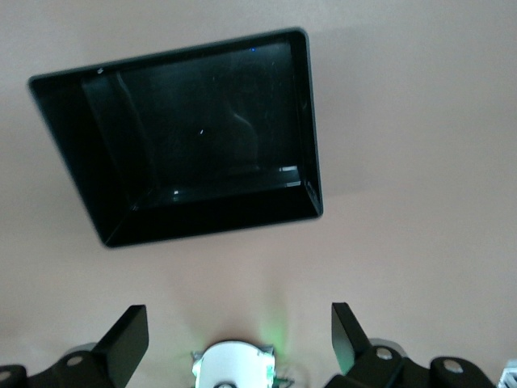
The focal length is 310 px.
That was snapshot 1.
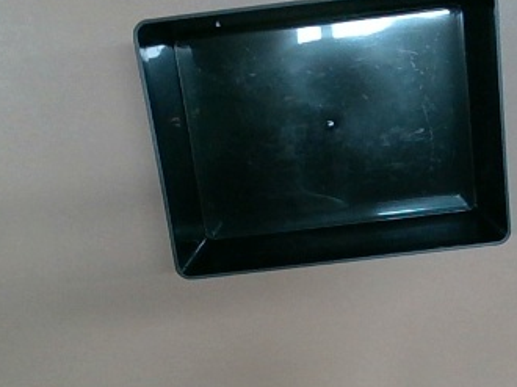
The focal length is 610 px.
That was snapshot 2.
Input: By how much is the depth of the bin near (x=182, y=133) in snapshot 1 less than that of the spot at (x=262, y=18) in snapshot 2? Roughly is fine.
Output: 0.10 m
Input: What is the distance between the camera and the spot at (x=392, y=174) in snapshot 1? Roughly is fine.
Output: 0.50 m
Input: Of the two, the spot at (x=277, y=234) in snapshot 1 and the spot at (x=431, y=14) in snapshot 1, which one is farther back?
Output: the spot at (x=277, y=234) in snapshot 1
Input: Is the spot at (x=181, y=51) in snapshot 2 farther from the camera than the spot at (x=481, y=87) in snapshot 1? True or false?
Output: true
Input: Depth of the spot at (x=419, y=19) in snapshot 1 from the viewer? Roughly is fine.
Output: 0.41 m
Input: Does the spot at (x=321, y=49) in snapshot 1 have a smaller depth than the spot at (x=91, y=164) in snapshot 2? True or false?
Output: true
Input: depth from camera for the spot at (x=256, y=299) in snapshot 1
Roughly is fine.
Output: 0.62 m
